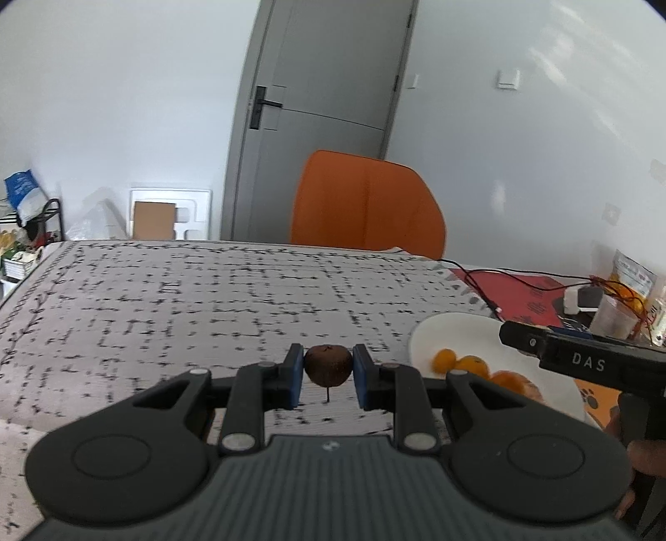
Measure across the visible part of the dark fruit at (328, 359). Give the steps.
True span ≈ 1.9 cm
Endpoints: (328, 344), (328, 387)
Span in the image = 387 - 344 = 43 px
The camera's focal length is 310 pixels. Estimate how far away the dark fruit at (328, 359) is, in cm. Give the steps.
Distance from the camera = focal length × true span / span in the image = 310 × 1.9 / 43 = 13.7 cm
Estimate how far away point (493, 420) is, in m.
0.06
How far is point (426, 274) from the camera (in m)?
0.51
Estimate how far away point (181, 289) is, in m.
0.33
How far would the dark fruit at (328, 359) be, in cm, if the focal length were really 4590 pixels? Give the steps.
Distance from the camera = focal length × true span / span in the image = 4590 × 1.9 / 43 = 202.8 cm
